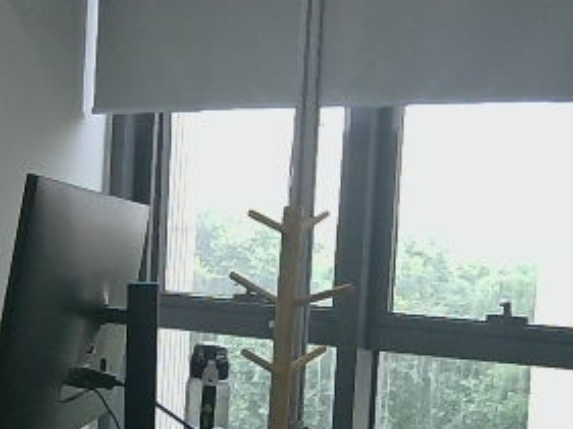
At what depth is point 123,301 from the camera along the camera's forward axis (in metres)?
1.36

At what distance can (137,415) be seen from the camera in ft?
3.95

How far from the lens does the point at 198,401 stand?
1408 millimetres

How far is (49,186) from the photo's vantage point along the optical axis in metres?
1.03
